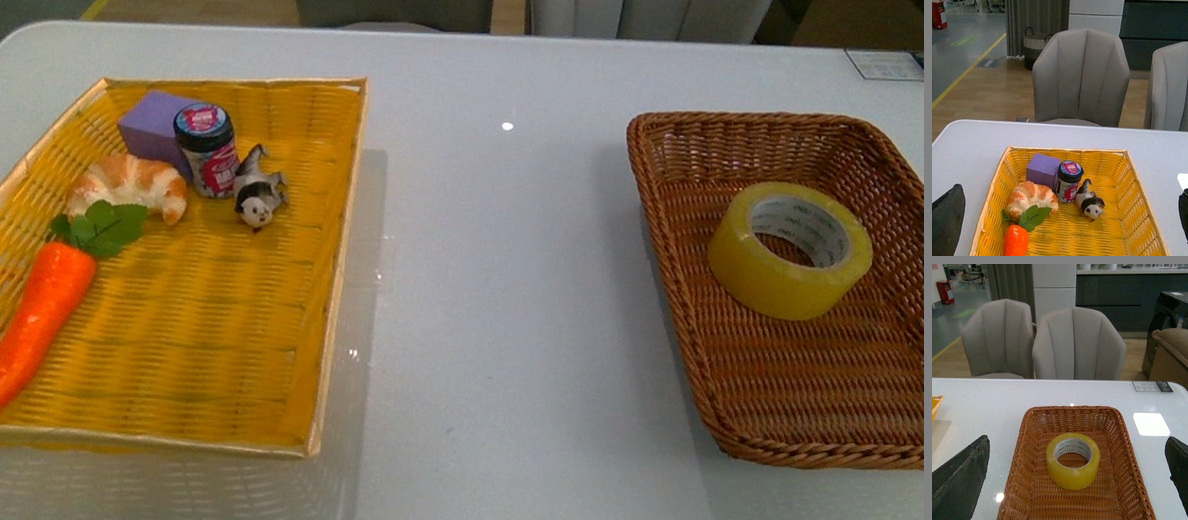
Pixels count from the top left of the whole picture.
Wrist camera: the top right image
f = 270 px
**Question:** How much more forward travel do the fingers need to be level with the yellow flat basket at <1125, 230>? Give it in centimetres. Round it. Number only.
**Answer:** 26

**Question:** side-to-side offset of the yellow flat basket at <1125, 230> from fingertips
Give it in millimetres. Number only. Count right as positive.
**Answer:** 140

